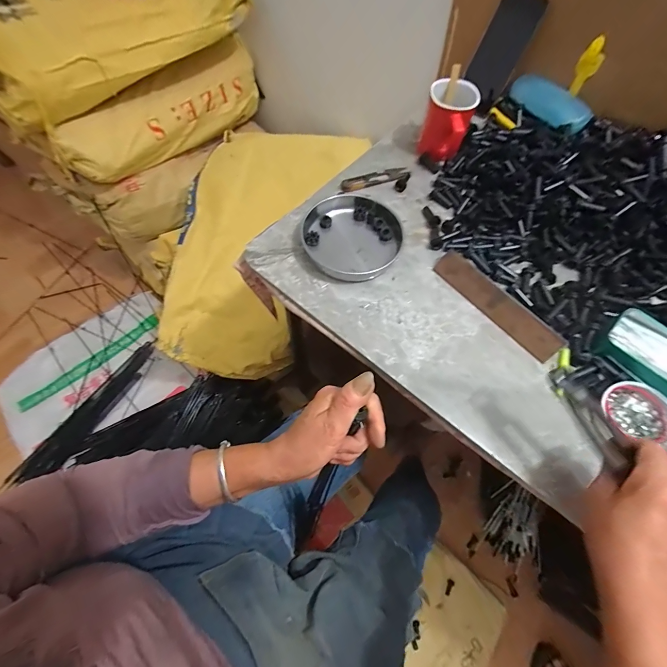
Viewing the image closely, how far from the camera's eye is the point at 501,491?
1.057 m

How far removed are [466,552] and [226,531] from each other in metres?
0.896

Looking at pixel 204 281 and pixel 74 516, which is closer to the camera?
pixel 74 516

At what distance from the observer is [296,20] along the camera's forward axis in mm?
994

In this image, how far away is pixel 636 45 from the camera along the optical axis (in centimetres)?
53.8

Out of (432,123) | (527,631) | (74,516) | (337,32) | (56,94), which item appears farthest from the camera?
(337,32)

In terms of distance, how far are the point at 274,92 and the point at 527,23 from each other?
855mm

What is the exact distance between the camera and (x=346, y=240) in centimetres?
49.1

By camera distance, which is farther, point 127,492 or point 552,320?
point 552,320

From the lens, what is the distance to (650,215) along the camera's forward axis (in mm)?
476

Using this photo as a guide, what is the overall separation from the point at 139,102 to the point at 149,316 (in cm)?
77.3

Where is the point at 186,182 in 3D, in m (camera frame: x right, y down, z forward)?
(-0.451, -0.463, 1.019)

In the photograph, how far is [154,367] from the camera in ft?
4.159

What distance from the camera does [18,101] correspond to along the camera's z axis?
2.469 feet

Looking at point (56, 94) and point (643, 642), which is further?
point (56, 94)

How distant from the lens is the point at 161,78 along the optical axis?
885 millimetres

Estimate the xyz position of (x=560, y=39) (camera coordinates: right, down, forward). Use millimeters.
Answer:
(390, -505, 570)

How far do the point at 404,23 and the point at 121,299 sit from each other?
4.821ft

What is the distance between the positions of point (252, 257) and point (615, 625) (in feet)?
1.666

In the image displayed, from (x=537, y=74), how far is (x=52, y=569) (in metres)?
0.983

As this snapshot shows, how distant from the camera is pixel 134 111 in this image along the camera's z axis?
0.880m

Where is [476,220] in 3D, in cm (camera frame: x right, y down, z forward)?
(21.0, -16.6, 48.9)

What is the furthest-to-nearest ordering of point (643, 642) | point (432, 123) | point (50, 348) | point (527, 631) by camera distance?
point (50, 348) > point (527, 631) > point (432, 123) > point (643, 642)
